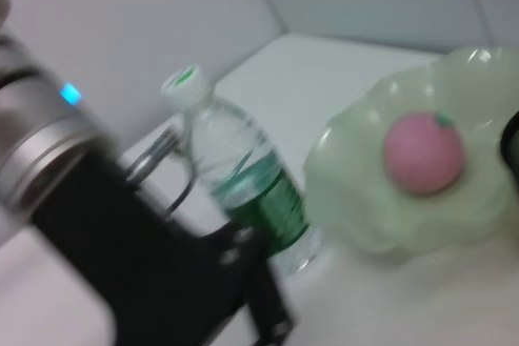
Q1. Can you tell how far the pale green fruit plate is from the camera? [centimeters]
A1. about 52.4 cm

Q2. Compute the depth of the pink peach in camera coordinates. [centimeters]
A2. about 47.4 cm

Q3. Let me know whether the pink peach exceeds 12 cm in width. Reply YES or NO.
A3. NO

